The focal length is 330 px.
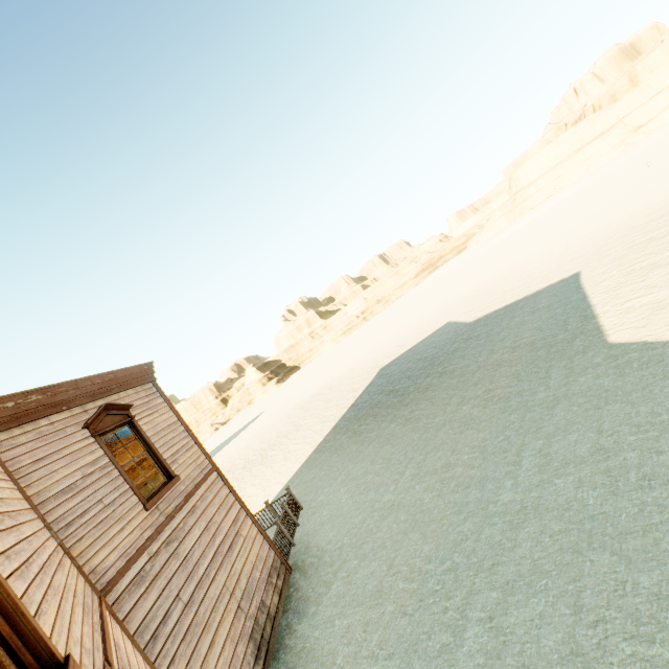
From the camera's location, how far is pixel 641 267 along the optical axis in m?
12.8

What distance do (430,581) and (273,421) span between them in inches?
1333

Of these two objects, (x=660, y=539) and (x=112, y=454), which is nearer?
(x=660, y=539)

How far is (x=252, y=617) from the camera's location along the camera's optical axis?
23.8ft

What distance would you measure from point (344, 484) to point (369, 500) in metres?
2.22

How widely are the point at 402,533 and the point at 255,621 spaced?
372 centimetres

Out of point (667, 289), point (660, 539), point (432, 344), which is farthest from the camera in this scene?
point (432, 344)

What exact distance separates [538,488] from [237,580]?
6.76 metres

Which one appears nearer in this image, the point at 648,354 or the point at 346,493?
the point at 648,354

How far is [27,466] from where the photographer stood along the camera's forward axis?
5238 millimetres

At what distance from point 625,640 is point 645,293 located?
35.3 feet

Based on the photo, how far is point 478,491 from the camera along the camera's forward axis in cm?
758

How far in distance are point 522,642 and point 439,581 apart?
178cm

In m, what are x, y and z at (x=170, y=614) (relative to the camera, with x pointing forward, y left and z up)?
(5.77, 2.82, -4.82)

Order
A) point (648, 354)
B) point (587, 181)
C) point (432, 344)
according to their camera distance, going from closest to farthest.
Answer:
point (648, 354)
point (432, 344)
point (587, 181)

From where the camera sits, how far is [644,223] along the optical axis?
17344 mm

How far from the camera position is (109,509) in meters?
5.96

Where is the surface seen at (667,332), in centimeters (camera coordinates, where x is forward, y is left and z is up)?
(835, -831, 4)

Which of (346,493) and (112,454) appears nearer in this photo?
(112,454)

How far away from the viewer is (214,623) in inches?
251

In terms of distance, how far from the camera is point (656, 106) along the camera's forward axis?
2367 inches

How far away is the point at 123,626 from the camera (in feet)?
16.1

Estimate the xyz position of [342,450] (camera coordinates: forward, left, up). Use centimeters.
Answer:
(1565, -37, -540)
